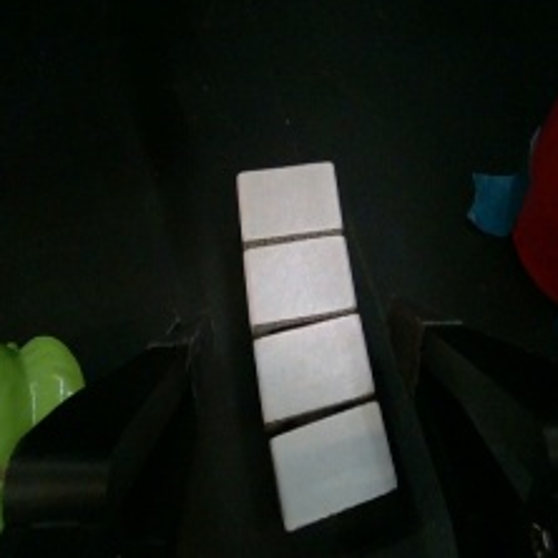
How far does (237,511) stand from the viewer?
0.143m

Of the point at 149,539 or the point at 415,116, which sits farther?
the point at 415,116

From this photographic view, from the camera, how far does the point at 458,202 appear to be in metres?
0.181

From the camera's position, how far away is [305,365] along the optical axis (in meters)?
0.126

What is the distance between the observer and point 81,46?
0.204 m

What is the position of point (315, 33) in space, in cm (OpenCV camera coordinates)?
(1.9, -9.8, 20.9)

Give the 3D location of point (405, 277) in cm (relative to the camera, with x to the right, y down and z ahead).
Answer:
(5.5, 0.0, 17.0)

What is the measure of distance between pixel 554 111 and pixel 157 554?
168 mm

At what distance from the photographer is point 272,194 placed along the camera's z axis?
142mm

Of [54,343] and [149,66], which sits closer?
[54,343]

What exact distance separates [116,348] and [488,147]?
18.4 cm

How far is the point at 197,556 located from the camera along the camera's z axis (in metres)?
0.139

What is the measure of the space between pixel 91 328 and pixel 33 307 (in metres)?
0.026

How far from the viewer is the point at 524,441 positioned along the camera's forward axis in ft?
0.250

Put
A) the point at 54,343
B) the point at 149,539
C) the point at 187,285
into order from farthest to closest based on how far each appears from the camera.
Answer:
1. the point at 187,285
2. the point at 54,343
3. the point at 149,539

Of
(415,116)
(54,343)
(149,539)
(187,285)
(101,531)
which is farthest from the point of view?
(415,116)

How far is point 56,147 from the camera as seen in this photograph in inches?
7.32

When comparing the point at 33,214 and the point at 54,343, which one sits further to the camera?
the point at 33,214

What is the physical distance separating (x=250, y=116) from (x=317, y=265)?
0.085 m

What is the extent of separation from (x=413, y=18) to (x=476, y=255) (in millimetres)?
108

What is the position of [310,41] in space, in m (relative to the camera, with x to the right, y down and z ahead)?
(0.017, -0.094, 0.207)

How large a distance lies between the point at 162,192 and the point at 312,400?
10.3 cm

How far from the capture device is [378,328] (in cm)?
16.3
